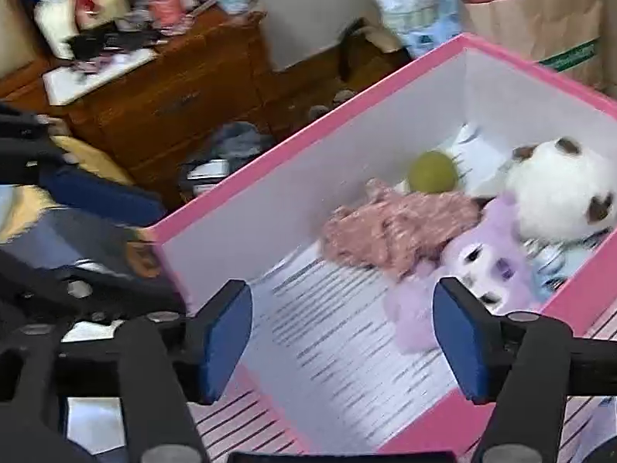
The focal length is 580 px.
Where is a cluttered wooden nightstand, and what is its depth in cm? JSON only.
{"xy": [207, 79], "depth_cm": 116.1}
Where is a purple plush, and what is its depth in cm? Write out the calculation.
Position in the image: (486, 257)
Opposite edges: (383, 305), (523, 249)
Apparent size = √((523 − 383)² + (305 − 249)²) = 151 px
Physical size ≈ 10.2 cm
Distance from the camera = focal length × physical size / apparent size = 580 × 10.2 / 151 = 39.2 cm
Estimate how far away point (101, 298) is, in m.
0.189
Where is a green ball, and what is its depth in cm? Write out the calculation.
Position in the image: (434, 173)
Opposite edges: (409, 171), (457, 171)
Apparent size = 457 − 409 = 48 px
Physical size ≈ 3.9 cm
Distance from the camera = focal length × physical size / apparent size = 580 × 3.9 / 48 = 47.1 cm
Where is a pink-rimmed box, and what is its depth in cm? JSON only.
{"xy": [271, 208], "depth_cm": 41.0}
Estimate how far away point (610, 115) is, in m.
0.364
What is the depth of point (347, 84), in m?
1.776
